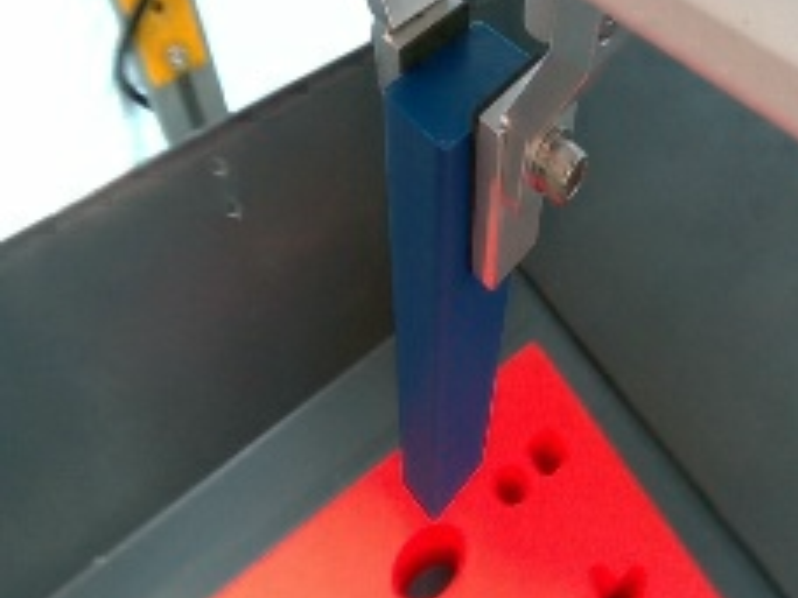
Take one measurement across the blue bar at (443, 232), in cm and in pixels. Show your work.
Real size ≈ 15.2 cm
Opposite edges: (420, 500), (460, 37)
Size in the image = √((460 − 420)² + (500 − 37)²) = 465 px
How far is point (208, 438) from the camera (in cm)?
33.5
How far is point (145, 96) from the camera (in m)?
0.336
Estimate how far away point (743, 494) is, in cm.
31.8
